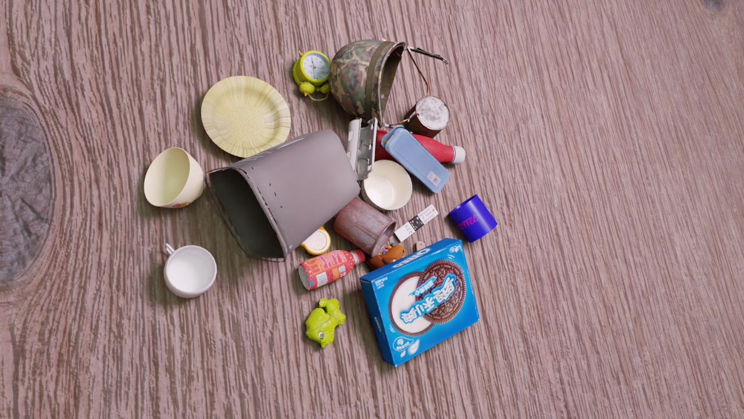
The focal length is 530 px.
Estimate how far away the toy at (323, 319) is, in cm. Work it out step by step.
Edges: (337, 300), (310, 339)
Physical size ≈ 9.8 cm
Size in the image = √((337 − 310)² + (339 − 300)²) = 47 px
Distance from the camera = focal length × physical size ÷ size in the image = 530 × 9.8 ÷ 47 = 110.5 cm
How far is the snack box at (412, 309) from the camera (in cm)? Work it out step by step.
Edges: (372, 324), (470, 279)
Physical size ≈ 23.0 cm
Size in the image = √((470 − 372)² + (324 − 279)²) = 108 px
Distance from the camera = focal length × physical size ÷ size in the image = 530 × 23.0 ÷ 108 = 112.9 cm
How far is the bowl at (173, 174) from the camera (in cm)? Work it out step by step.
Edges: (173, 147), (173, 208)
Physical size ≈ 11.8 cm
Size in the image = 208 − 147 = 61 px
Distance from the camera = focal length × physical size ÷ size in the image = 530 × 11.8 ÷ 61 = 102.5 cm
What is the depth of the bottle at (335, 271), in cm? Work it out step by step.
Edges: (300, 278), (364, 253)
Physical size ≈ 14.3 cm
Size in the image = √((364 − 300)² + (278 − 253)²) = 69 px
Distance from the camera = focal length × physical size ÷ size in the image = 530 × 14.3 ÷ 69 = 109.8 cm
